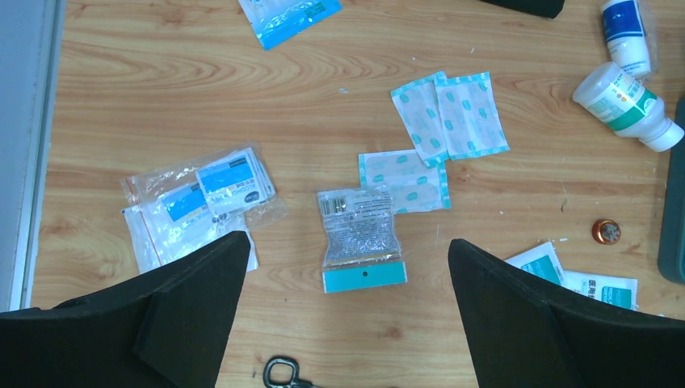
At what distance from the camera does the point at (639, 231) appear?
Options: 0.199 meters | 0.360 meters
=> 0.360 meters
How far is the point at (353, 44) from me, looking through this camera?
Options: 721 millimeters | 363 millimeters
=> 363 millimeters
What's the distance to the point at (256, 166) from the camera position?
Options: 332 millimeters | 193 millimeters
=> 332 millimeters
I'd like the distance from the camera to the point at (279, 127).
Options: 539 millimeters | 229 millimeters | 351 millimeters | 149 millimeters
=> 351 millimeters
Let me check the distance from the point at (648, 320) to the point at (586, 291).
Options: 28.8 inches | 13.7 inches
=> 13.7 inches
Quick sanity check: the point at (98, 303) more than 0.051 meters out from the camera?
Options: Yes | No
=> Yes
